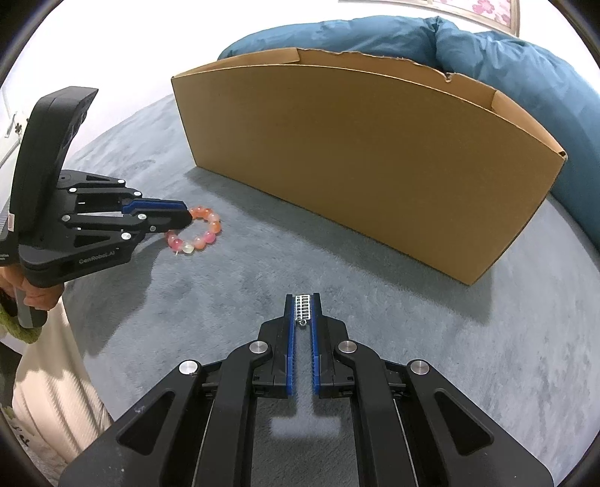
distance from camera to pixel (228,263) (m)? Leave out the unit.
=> 0.153
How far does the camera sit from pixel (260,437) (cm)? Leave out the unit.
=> 8.7
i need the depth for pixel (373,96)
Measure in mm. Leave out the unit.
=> 86
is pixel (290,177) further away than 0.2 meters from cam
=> No.
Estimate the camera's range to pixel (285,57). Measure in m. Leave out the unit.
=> 0.255
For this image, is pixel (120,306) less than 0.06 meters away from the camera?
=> No.
